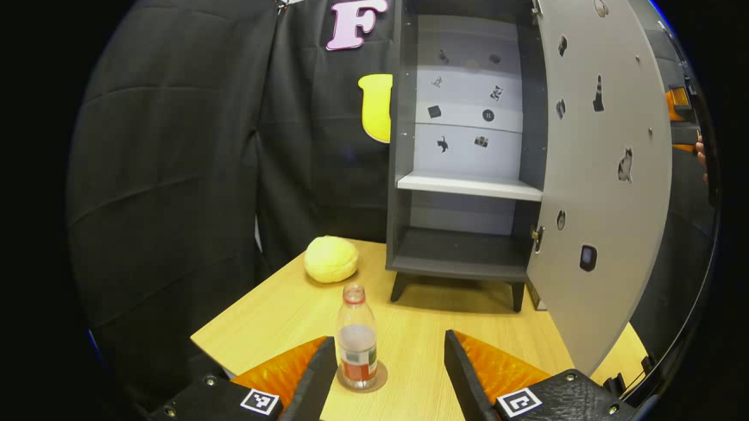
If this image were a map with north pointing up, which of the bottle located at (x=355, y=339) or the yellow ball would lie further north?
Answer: The yellow ball.
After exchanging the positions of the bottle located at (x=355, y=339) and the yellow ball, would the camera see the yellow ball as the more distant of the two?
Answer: No.
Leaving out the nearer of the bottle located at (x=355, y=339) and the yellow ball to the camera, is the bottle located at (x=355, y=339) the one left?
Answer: No.
